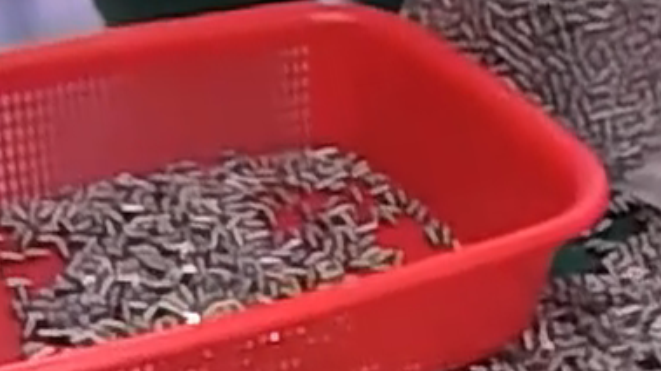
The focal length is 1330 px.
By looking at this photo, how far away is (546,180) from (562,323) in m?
0.06

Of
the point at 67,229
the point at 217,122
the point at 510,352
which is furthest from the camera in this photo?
the point at 217,122

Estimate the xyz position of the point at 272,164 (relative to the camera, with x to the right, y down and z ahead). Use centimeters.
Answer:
(-2.6, -0.9, 59.9)

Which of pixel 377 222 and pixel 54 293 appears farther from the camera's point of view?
pixel 377 222

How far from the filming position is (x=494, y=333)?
506mm

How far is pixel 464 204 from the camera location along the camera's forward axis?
0.57 m

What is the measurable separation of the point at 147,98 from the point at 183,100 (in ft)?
0.06

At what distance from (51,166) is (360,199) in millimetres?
135

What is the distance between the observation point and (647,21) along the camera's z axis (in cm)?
57.2

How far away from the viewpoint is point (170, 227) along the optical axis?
552 millimetres

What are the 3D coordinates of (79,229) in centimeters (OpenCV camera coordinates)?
(-10.4, 1.8, 54.8)

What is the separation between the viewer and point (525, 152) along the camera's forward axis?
0.52 m

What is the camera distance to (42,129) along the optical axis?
55.2 cm

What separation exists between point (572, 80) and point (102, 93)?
0.659ft

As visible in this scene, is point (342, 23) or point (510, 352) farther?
point (342, 23)

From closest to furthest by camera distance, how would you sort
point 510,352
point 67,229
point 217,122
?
point 510,352 < point 67,229 < point 217,122

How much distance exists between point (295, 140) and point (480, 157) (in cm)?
10.4

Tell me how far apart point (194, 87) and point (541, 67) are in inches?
5.99

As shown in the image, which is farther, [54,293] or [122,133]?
[122,133]

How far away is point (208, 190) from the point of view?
58.0cm

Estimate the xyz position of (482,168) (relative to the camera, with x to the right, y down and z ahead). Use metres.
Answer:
(0.063, -0.007, 0.551)

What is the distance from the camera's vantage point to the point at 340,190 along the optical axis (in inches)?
23.48

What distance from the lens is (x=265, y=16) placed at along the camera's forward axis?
60.6 centimetres
